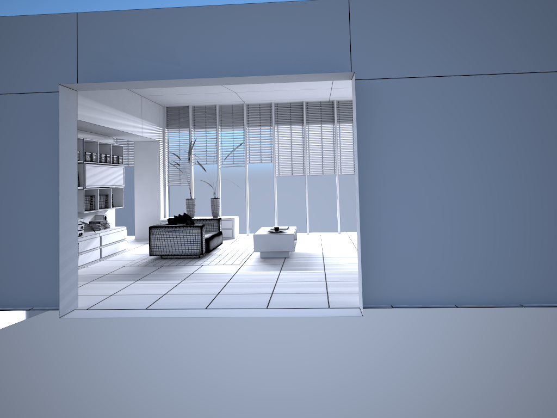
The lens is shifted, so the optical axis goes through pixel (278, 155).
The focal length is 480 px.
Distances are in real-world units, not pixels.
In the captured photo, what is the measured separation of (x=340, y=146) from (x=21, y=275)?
7.48 meters

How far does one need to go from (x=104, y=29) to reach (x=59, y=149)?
1.35 m

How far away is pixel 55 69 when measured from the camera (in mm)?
5025

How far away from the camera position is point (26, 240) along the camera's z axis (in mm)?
4955

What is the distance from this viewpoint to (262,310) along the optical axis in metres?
4.60

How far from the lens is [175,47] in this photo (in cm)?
494

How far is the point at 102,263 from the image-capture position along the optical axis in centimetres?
758

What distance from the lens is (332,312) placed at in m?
4.47

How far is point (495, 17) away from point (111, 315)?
4.72 metres

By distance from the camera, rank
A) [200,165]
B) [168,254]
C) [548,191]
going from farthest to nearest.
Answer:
[200,165] > [168,254] > [548,191]

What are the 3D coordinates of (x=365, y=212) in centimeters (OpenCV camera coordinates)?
(85, 56, 471)

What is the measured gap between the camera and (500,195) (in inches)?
182

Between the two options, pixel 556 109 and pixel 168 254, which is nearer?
pixel 556 109

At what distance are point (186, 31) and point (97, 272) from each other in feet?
12.5

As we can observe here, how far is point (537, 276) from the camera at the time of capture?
4.56 meters

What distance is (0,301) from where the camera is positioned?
4943mm

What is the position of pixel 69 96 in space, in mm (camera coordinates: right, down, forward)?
(-2105, -601, 4837)

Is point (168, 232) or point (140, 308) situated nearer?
point (140, 308)

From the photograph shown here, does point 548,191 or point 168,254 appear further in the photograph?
point 168,254

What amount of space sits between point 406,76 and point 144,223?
787 cm

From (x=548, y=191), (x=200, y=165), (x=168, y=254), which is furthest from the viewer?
(x=200, y=165)

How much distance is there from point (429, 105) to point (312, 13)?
1.49 metres

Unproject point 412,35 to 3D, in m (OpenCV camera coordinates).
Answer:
(1.33, -1.19, 4.77)
